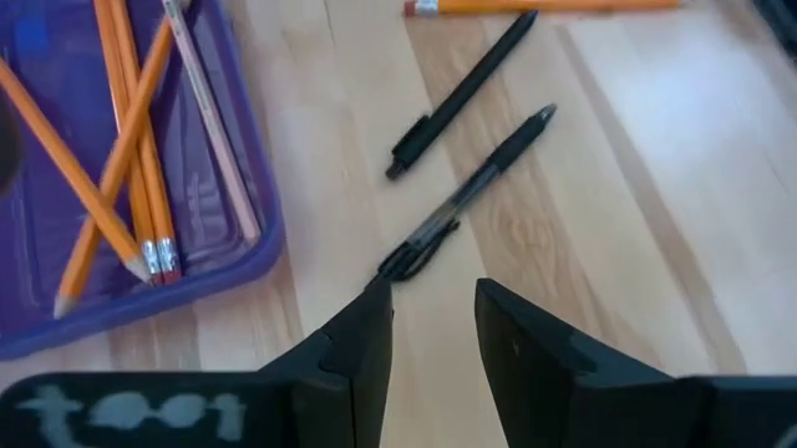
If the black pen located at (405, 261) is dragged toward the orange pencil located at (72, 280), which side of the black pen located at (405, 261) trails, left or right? right
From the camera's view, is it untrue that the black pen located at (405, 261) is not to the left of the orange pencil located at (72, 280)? no
